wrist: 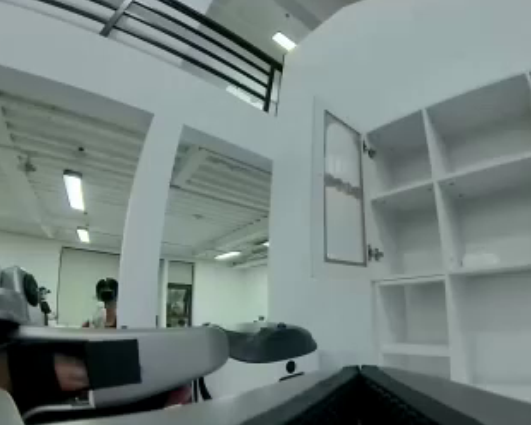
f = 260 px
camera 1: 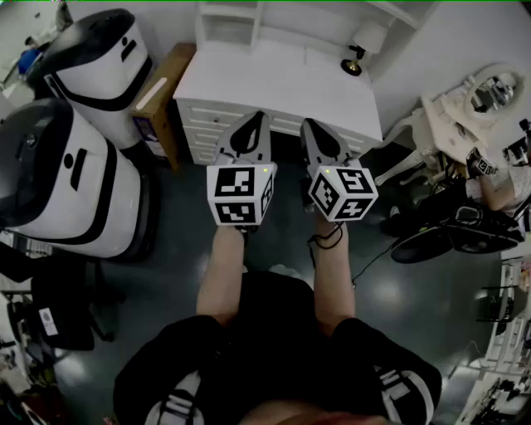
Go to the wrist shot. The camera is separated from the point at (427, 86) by 107.2 cm.
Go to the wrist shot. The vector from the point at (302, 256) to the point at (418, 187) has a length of 95.7 cm.
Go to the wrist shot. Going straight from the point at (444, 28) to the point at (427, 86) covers 42.9 cm.
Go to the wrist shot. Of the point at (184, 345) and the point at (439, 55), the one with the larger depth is the point at (439, 55).
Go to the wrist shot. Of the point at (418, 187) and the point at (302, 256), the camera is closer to the point at (418, 187).
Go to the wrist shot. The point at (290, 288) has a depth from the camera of 165.5 cm.
